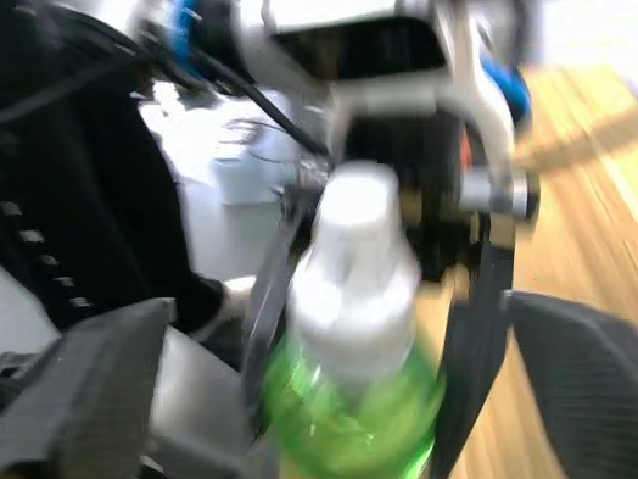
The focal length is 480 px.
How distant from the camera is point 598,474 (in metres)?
0.07

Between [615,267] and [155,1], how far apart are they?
1.024 feet

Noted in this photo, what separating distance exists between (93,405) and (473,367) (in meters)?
0.09

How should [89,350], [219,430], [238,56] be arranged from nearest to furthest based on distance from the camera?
[89,350] → [238,56] → [219,430]

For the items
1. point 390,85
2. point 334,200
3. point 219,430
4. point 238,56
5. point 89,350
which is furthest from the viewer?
point 219,430

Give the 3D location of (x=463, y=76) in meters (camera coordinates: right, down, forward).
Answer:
(0.040, -0.045, 0.136)

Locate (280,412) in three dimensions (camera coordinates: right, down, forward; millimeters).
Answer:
(-9, 43, 115)

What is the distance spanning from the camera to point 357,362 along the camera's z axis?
4.06 inches

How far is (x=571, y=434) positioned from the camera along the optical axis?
80mm

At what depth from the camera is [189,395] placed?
1.188ft

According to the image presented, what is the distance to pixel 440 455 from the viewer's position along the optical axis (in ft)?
0.39

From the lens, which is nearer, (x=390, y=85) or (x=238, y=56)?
(x=390, y=85)

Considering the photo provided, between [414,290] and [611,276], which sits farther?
[611,276]

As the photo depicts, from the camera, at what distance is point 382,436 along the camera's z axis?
0.11 m

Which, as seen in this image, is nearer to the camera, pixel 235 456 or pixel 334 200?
pixel 334 200

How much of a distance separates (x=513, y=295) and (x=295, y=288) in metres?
0.05

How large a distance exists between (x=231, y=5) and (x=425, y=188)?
0.519ft

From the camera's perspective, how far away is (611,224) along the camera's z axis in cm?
31.4

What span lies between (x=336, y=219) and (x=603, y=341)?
0.163 feet

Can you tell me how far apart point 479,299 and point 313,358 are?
5.2cm

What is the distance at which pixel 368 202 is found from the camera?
0.09 meters

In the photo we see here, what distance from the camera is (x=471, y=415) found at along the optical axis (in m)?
0.12

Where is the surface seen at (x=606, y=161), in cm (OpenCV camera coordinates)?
(21.2, -5.7, 35.9)
